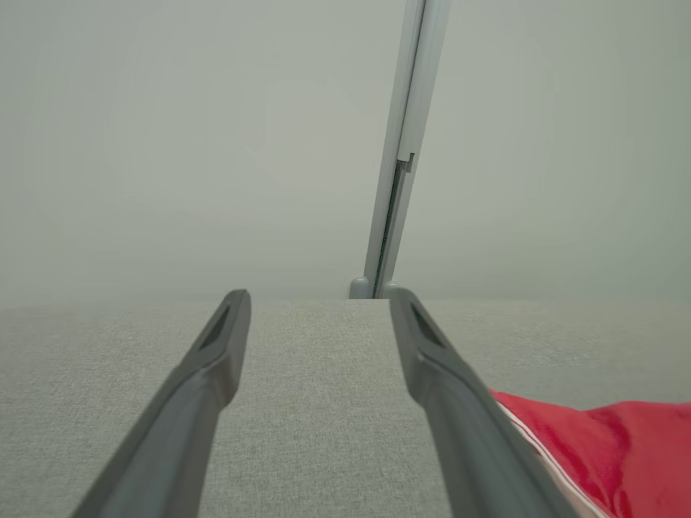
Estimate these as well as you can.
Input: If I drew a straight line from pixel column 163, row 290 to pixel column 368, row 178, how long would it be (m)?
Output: Approximately 0.469m.
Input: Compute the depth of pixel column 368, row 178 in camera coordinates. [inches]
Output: Depth: 26.8in.
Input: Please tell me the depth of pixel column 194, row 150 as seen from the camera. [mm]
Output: The depth is 603mm.
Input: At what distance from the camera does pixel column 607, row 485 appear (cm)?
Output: Somewhere near 19.7cm.
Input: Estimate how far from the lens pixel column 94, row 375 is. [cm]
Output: The depth is 26.3cm.
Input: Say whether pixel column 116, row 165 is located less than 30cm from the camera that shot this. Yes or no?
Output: no
